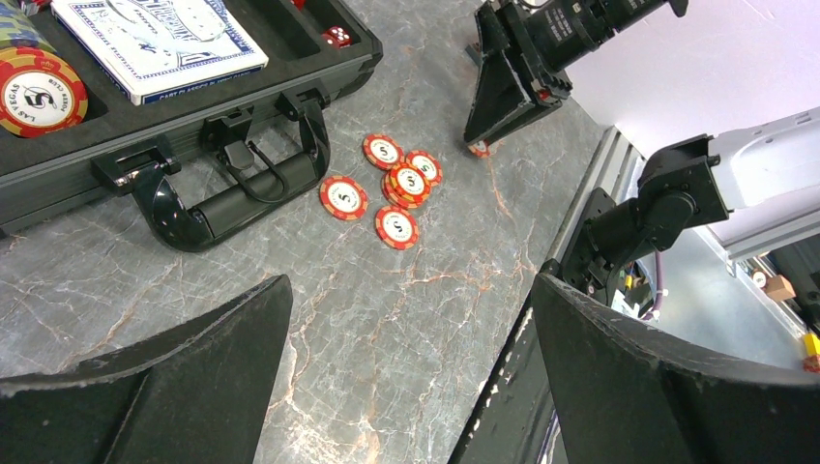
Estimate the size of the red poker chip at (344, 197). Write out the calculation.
Physical size ≈ 3.8 cm
Endpoints: (321, 186), (365, 208)
Size in the image = sqrt((365 - 321)^2 + (208 - 186)^2) = 49 px
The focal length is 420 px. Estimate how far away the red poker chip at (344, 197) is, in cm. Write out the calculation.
Distance = focal length * physical size / size in the image = 420 * 3.8 / 49 = 32.6 cm
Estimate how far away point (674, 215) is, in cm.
38.4
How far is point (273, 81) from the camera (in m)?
0.274
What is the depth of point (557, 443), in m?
0.330
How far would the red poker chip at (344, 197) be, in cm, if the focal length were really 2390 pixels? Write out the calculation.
Distance = focal length * physical size / size in the image = 2390 * 3.8 / 49 = 185.3 cm
